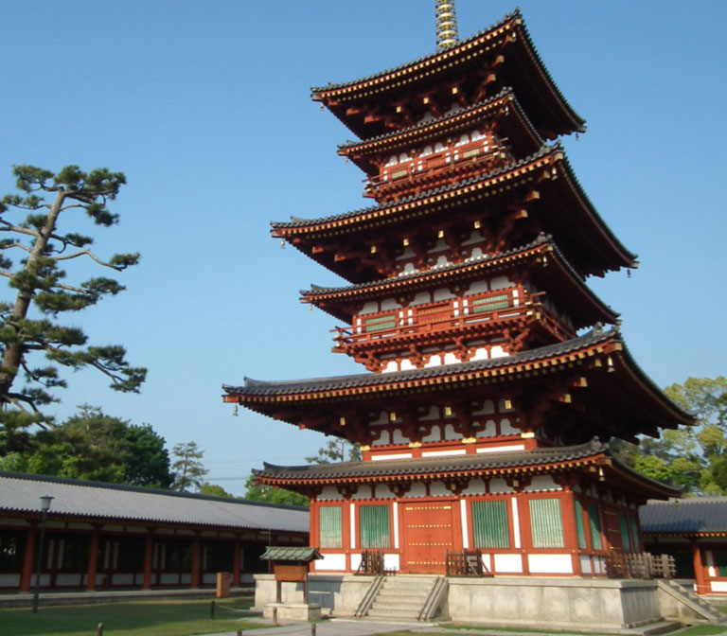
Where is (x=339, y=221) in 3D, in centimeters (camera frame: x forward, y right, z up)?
(2858, -103, 410)

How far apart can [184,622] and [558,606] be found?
39.7ft

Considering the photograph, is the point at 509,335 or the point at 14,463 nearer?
the point at 509,335

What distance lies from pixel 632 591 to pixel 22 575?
27369 mm

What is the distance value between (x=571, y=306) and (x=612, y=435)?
23.4 ft

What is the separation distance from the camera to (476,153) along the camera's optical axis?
29.4 m

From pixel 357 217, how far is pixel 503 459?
462 inches

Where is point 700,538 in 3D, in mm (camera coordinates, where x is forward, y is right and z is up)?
(40344, 20282, -13265)

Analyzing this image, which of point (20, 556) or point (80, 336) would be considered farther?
point (80, 336)

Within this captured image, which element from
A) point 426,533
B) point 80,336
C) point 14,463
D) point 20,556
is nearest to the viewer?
point 426,533

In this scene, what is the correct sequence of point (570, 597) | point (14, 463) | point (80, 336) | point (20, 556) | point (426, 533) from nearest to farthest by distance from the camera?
1. point (570, 597)
2. point (426, 533)
3. point (20, 556)
4. point (80, 336)
5. point (14, 463)

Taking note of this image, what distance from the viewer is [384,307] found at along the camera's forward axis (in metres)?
28.5

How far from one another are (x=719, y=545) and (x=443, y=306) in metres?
26.8

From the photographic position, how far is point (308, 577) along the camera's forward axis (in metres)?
23.8

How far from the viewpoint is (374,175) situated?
1329 inches

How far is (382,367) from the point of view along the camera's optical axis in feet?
89.8

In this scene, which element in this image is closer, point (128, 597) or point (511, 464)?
point (511, 464)

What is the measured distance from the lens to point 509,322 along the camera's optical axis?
81.1 feet

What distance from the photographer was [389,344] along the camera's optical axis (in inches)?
1064

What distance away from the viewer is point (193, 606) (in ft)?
97.8

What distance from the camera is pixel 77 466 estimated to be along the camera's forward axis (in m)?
57.4

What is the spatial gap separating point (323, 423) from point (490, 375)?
27.5ft

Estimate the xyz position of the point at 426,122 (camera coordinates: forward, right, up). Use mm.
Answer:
(30203, 2840, 8820)
